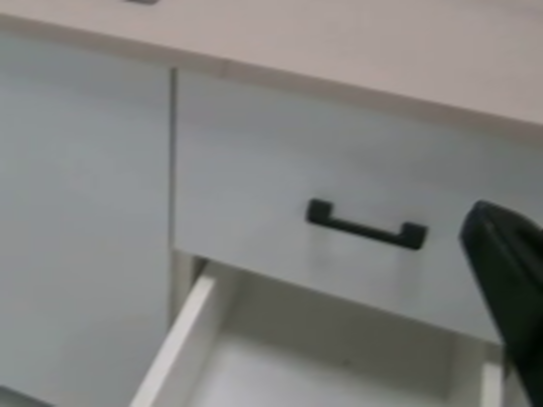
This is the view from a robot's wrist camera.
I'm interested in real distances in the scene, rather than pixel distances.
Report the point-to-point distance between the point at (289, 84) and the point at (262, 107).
4.0 cm

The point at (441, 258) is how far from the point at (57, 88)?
37.3 cm

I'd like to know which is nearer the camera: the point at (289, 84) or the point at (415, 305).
The point at (289, 84)

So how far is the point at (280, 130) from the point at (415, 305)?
21.4 cm

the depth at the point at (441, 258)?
57.2 cm

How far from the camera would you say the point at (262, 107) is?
52.7 cm

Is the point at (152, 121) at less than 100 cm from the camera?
Yes

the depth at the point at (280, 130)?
53.6 cm

